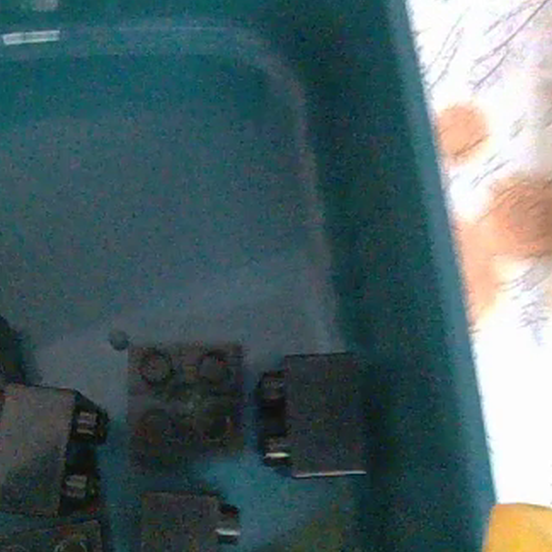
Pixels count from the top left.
1. Which direction, left or right, in the camera's frame, would you tell someone to slide the small black plastic building brick @ (43, 474) so it sits level with the gripper side to side?
Right.
2. Which side should I shove the small black plastic building brick @ (43, 474) from, left or right, so it slides out of the frame across the more distant side edge?
Left.
